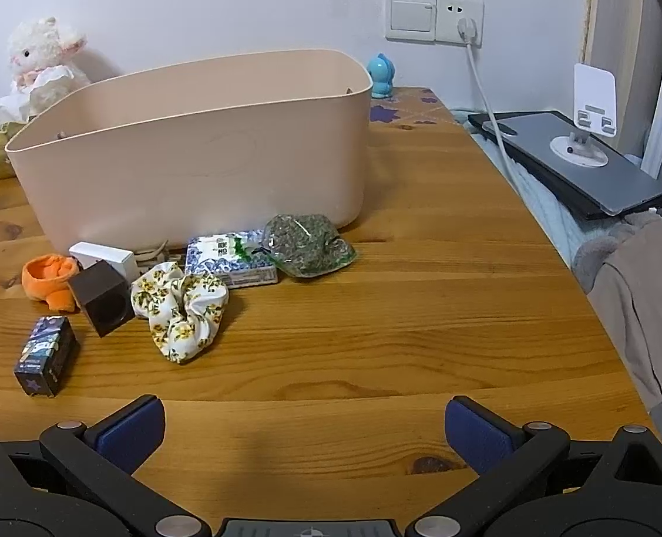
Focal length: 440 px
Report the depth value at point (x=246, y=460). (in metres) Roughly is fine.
Roughly 0.20 metres from the viewpoint.
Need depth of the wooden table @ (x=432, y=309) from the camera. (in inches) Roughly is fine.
Looks like 11 inches.
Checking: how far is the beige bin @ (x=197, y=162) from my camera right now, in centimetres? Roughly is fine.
29 centimetres or so.
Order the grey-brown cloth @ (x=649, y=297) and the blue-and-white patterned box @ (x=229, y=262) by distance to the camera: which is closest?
The blue-and-white patterned box, it seems.
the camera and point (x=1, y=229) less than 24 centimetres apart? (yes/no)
no
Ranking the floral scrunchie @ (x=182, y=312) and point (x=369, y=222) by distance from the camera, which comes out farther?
Point (x=369, y=222) is further away.
